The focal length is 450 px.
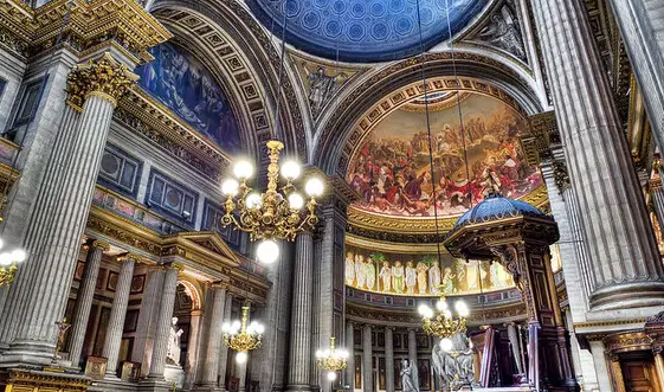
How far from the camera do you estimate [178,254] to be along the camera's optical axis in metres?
11.0

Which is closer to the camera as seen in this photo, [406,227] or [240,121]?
[240,121]

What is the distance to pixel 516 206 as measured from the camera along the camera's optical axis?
9222 mm

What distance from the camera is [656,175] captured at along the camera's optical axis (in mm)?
9170

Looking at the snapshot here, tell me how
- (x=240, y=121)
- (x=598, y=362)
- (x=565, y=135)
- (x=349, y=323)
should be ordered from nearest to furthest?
(x=598, y=362) < (x=565, y=135) < (x=240, y=121) < (x=349, y=323)

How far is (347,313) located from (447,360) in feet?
27.0

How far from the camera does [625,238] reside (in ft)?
13.9

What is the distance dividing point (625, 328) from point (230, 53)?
13119 millimetres

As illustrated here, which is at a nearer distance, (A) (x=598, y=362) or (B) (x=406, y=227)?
(A) (x=598, y=362)

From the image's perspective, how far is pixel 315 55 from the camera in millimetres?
15379

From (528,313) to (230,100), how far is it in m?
10.9

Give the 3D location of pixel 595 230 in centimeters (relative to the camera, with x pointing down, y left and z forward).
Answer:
(34, -261, 443)

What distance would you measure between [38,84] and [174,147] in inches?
178

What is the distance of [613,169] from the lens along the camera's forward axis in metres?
4.56

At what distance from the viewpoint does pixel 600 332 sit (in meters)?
3.94

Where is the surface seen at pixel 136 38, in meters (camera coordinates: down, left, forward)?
(-3.02, 3.74, 8.70)

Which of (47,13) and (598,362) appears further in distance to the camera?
(47,13)

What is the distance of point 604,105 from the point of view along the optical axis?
490 centimetres

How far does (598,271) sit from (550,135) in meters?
8.12

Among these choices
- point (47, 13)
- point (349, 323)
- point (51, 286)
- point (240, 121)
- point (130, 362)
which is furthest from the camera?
point (349, 323)

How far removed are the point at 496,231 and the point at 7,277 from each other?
26.9 feet

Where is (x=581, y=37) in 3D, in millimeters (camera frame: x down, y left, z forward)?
(-1892, -2979, 5348)

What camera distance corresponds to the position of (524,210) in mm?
9096
